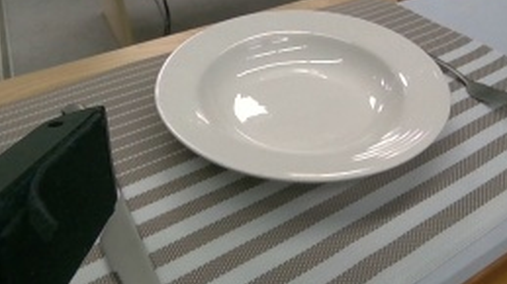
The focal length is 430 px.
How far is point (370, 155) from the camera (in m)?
0.260
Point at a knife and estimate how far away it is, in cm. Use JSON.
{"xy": [138, 273], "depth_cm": 23.0}
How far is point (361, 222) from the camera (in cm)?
25.7
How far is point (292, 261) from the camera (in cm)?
23.7
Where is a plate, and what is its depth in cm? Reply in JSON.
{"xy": [304, 89], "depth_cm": 35.2}
